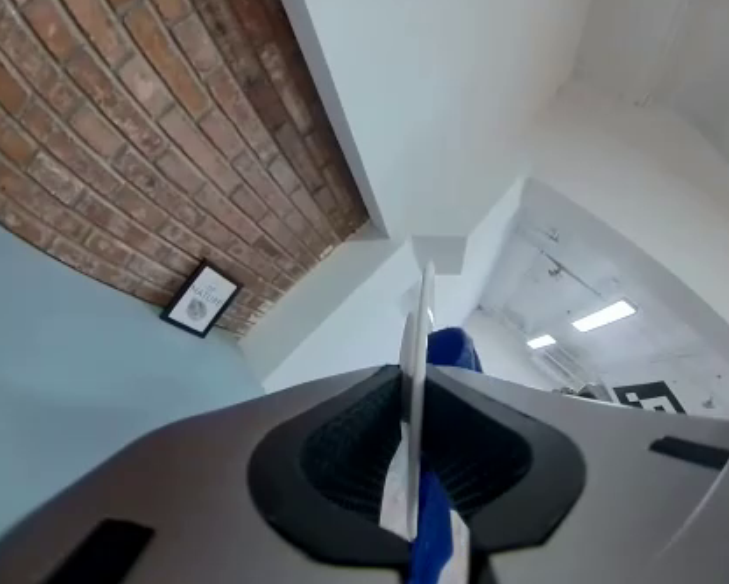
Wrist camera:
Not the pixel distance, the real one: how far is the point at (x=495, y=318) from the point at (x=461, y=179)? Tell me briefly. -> Roughly 410.4 cm in a straight line.
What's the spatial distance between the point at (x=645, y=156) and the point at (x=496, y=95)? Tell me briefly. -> ~94.7 cm
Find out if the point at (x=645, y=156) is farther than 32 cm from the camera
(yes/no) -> yes
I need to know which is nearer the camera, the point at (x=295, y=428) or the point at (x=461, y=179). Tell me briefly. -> The point at (x=295, y=428) is closest.
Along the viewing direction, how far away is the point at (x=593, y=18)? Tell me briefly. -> 61.3 cm from the camera.
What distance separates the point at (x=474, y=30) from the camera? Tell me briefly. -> I'd say 46.5 cm.
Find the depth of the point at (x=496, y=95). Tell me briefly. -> Its depth is about 73.9 cm.
